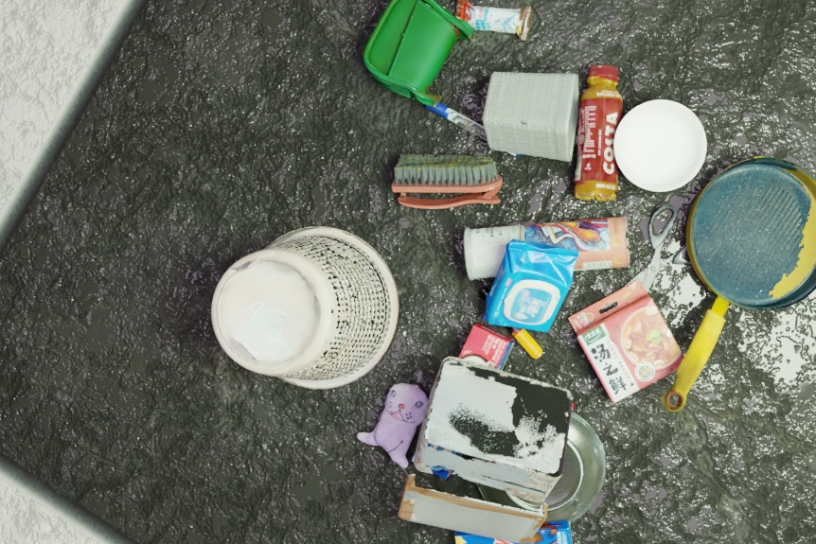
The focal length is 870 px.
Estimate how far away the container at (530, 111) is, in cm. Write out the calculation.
Edge pixels: (482, 116), (577, 116)
Physical span across the line of sight ≈ 12.5 cm
Span in pixels = 577 - 482 = 95 px
Distance from the camera = focal length * physical span / span in pixels = 870 * 12.5 / 95 = 114.5 cm
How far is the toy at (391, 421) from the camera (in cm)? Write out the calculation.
Edge pixels: (421, 388), (382, 448)
Physical span across the line of sight ≈ 9.8 cm
Span in pixels = sqrt((421 - 382)^2 + (448 - 388)^2) = 72 px
Distance from the camera = focal length * physical span / span in pixels = 870 * 9.8 / 72 = 118.4 cm
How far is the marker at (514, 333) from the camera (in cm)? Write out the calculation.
Edge pixels: (480, 291), (540, 357)
Physical span across the line of sight ≈ 12.3 cm
Span in pixels = sqrt((540 - 480)^2 + (357 - 291)^2) = 89 px
Distance from the camera = focal length * physical span / span in pixels = 870 * 12.3 / 89 = 120.2 cm
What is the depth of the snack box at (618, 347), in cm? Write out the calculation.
Edge pixels: (602, 298), (651, 385)
Physical span across the line of sight ≈ 13.2 cm
Span in pixels = sqrt((651 - 602)^2 + (385 - 298)^2) = 100 px
Distance from the camera = focal length * physical span / span in pixels = 870 * 13.2 / 100 = 114.8 cm
